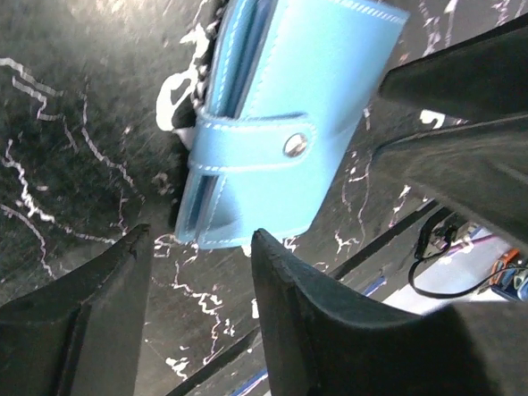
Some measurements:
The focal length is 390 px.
L/R offset to the card holder near (281, 121) from the tips? In inches, please.

Approximately 1.1 inches right.

How much reach is still needed along the approach axis to get level with the card holder near (281, 121)? In inches, please.

Looks like 0.9 inches.

